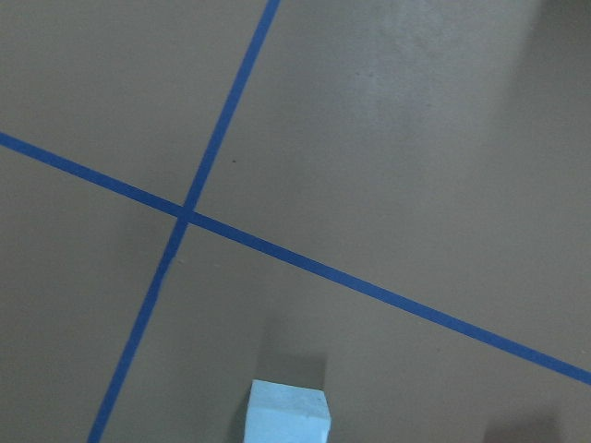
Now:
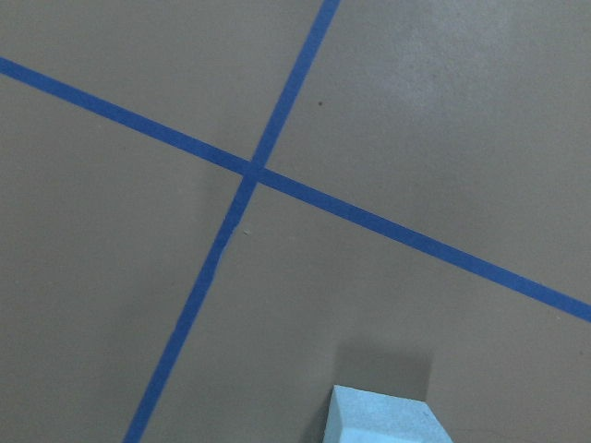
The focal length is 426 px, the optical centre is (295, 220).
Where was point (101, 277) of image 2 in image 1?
[66, 301]
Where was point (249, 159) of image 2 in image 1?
[181, 204]
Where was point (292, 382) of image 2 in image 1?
[218, 379]
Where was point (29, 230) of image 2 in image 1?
[7, 265]
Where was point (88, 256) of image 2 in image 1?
[55, 284]
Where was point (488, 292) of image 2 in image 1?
[367, 303]
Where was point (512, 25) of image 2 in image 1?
[379, 100]
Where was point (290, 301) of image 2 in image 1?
[216, 315]
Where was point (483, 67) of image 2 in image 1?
[358, 132]
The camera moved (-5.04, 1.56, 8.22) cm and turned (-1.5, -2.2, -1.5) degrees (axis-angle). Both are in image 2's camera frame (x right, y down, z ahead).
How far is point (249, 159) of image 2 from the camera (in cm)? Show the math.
Same point in image 1: (181, 204)
Lens distortion: small
With the camera's turn undone = (181, 204) rotated by (1.5, 2.2, 1.5) degrees = (199, 190)
Shift in x = 199 - 249 = -50 px
Pixels from centre = 199 - 295 = -96 px
Depth = (focal length × move right - pixels from centre × move ahead) / shift = (426 × (-5.04) - (-96) × 8.22) / (-50) = (-2147.04 - (-789.12)) / (-50) = -1357.92 / (-50) = 27.2 cm
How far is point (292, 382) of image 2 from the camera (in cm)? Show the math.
Same point in image 1: (218, 379)
Lens distortion: small
With the camera's turn undone = (218, 379) rotated by (1.5, 2.2, 1.5) degrees = (231, 364)
Shift in x = 231 - 292 = -61 px
Pixels from centre = 231 - 295 = -64 px
Depth = (focal length × move right - pixels from centre × move ahead) / shift = (426 × (-5.04) - (-64) × 8.22) / (-61) = (-2147.04 - (-526.08)) / (-61) = -1620.96 / (-61) = 26.6 cm
